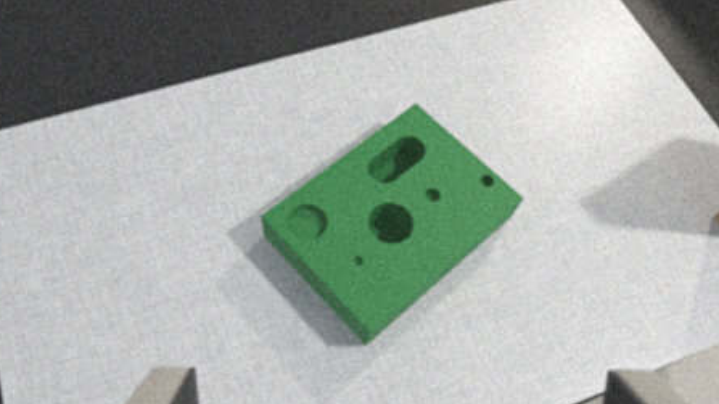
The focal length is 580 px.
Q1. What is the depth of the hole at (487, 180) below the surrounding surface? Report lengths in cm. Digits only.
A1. 0.7

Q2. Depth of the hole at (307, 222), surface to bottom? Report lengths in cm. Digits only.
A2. 0.7

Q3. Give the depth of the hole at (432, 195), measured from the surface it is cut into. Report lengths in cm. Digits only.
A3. 0.7

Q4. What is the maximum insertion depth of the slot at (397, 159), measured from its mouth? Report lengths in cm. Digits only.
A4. 2.5

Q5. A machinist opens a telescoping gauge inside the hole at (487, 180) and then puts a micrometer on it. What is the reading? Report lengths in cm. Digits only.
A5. 1.0

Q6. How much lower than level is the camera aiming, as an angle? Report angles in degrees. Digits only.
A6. 60

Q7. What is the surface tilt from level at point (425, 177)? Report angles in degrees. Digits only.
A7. 0

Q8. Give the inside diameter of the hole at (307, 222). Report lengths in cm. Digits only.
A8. 2.9

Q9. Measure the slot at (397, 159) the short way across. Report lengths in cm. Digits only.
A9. 2.5

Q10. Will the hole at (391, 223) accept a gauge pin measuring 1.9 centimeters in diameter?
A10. yes

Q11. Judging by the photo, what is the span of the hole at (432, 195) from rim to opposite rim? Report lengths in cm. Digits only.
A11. 1.2

